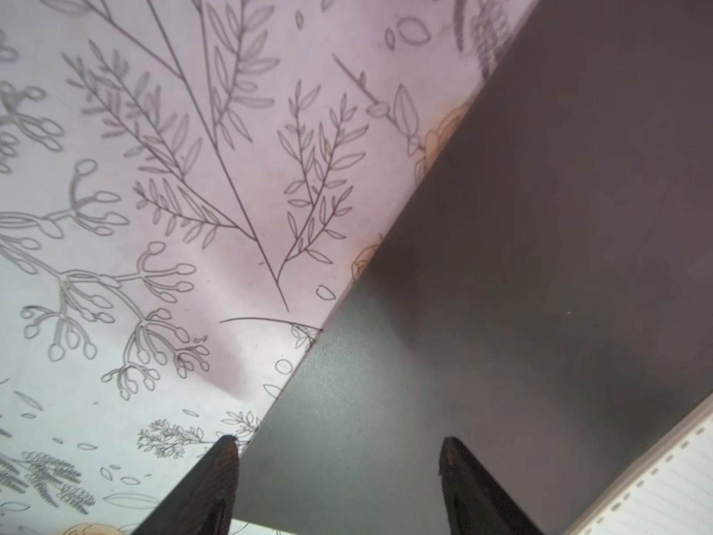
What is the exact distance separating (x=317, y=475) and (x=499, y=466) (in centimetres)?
8.9

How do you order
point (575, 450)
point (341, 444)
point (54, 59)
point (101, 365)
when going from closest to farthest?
point (54, 59)
point (101, 365)
point (341, 444)
point (575, 450)

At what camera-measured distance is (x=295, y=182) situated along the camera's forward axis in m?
0.083

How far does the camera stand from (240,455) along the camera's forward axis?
0.369 feet

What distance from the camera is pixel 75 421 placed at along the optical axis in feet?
0.312

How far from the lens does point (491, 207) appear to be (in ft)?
0.318

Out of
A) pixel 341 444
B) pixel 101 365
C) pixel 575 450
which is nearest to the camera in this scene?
pixel 101 365

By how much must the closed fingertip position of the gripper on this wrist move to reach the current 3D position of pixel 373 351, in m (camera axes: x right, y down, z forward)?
(0.009, -0.025, 0.015)

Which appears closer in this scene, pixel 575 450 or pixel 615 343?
pixel 615 343

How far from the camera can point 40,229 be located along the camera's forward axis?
0.075 meters

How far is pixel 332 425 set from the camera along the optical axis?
4.58 inches

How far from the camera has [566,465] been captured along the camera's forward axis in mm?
153

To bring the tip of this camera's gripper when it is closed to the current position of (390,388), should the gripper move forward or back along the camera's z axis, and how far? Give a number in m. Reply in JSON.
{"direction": "forward", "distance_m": 0.022}

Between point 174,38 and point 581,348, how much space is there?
167 millimetres

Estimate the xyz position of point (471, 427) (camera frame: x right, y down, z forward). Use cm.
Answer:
(5.1, 6.6, 13.2)

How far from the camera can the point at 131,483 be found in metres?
0.108

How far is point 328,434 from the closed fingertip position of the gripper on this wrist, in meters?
0.027

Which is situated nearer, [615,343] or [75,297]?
[75,297]

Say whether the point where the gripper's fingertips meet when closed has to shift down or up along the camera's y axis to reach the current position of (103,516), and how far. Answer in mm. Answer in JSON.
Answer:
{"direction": "down", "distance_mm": 38}

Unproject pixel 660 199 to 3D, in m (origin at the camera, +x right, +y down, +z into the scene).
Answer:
(0.104, -0.022, 0.107)

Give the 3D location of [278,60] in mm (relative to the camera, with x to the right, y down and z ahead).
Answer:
(-19, -47, 73)

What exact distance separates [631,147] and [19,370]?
20.0 centimetres

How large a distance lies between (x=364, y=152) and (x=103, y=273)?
0.080 m

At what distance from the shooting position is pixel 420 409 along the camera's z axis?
122 mm

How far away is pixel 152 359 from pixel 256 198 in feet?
0.197

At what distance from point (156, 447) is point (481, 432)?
132mm

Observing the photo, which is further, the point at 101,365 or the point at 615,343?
the point at 615,343
